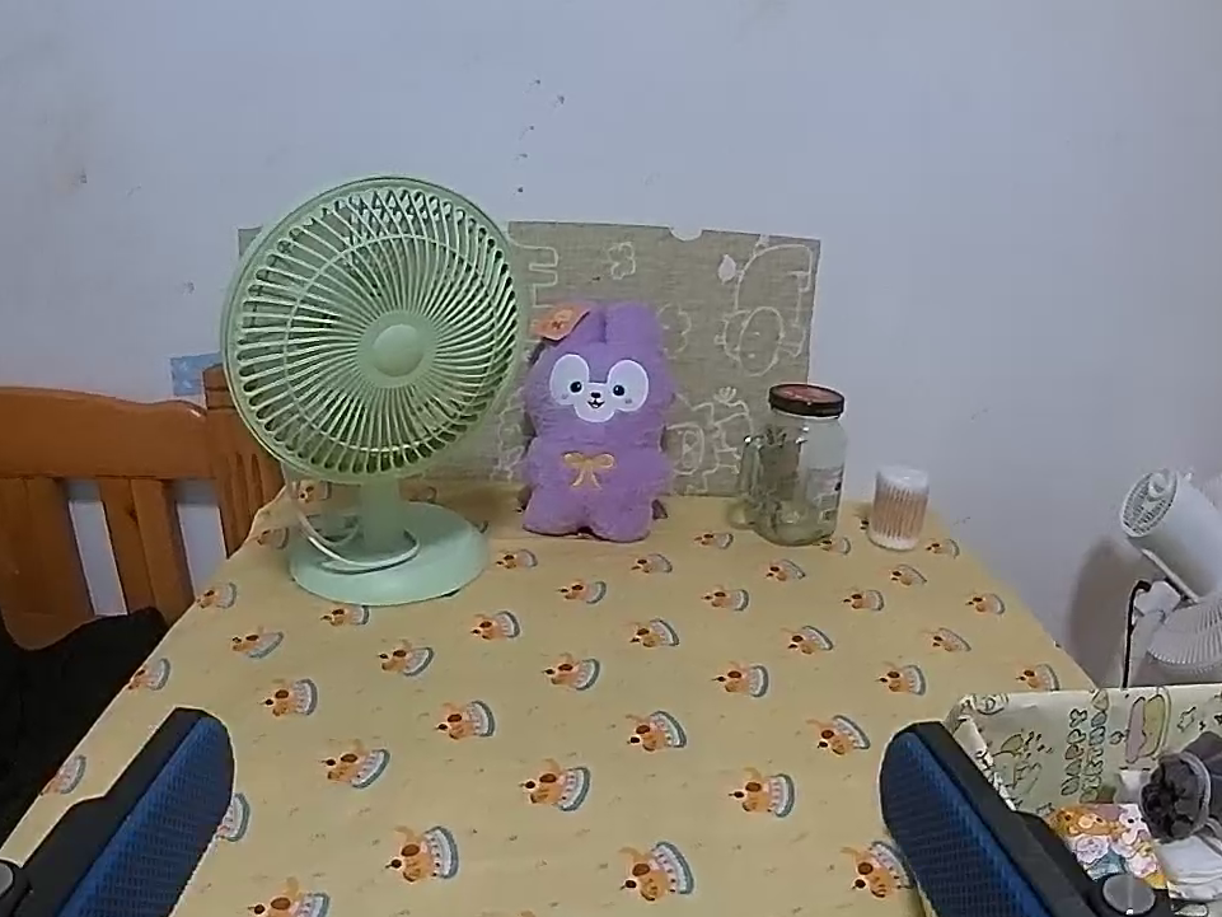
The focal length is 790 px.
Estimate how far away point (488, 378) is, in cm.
57.1
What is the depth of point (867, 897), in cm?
33.6
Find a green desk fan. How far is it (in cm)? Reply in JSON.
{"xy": [369, 335], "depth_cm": 49.5}
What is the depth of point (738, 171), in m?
0.718
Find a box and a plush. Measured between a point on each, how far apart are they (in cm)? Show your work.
Box: pixel (1062, 748), depth ~ 32.6 cm
Plush: pixel (595, 392), depth ~ 71.5 cm
Offset across the image ~ 31.6 cm
Depth offset = 71.5 - 32.6 = 38.9 cm
Straight-line distance = sqrt(offset across the image**2 + depth offset**2) = sqrt(31.6**2 + 38.9**2) = 50.1 cm
